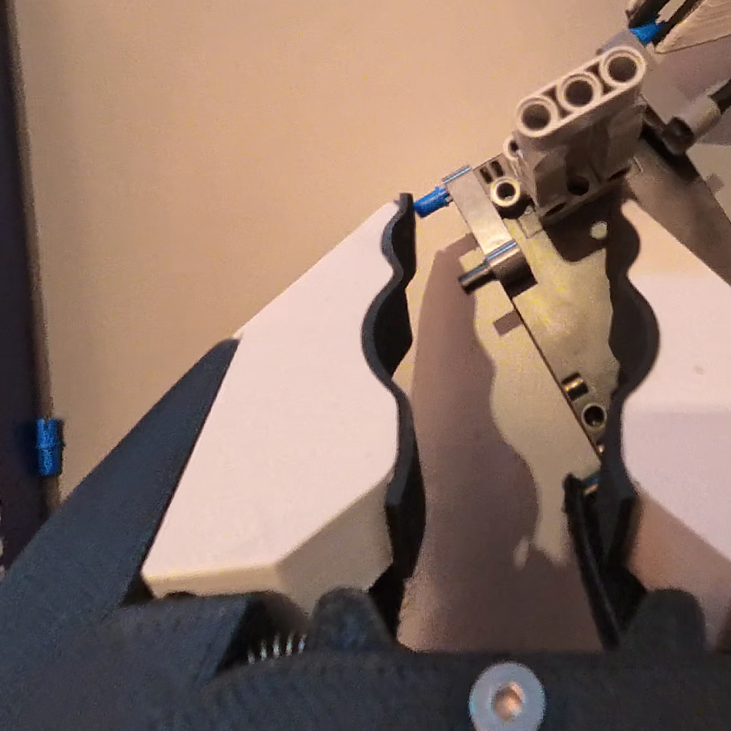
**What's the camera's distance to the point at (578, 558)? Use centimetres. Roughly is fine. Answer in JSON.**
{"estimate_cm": 16}

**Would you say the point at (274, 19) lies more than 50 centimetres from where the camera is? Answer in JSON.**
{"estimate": false}

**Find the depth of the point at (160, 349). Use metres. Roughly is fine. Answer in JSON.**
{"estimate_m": 0.20}

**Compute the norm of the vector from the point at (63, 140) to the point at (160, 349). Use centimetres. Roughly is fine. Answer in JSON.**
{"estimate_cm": 8}

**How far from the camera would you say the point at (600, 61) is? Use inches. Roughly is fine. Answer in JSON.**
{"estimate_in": 3}

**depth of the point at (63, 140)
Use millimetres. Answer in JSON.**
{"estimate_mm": 219}

